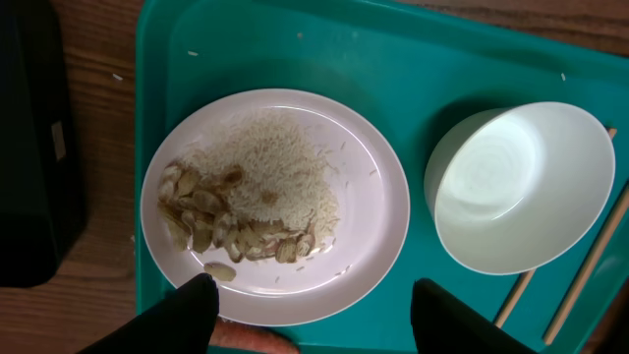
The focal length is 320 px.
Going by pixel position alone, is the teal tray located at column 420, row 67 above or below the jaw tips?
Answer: above
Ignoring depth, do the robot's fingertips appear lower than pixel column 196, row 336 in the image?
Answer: no
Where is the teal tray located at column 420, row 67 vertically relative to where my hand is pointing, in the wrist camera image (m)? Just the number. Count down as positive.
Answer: -0.045
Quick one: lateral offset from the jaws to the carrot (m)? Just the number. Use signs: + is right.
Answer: -0.065
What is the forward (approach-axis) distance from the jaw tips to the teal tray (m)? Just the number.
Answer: 0.155
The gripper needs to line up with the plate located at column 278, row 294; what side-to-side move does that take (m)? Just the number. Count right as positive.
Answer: -0.031
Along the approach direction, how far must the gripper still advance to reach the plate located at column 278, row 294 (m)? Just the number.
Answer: 0.127
